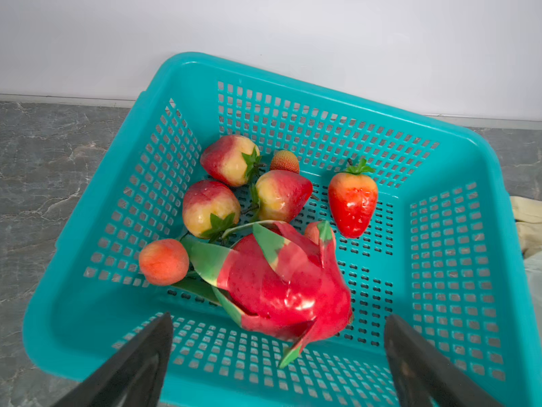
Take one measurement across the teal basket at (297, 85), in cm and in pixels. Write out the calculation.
Real span: about 35.7 cm
Edge pixels: (78, 202), (534, 314)
Apparent span = sqrt((534 - 78)^2 + (314 - 202)^2) = 470 px
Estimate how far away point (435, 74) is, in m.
0.338
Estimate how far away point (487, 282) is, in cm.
20.2
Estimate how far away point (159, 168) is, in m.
0.227
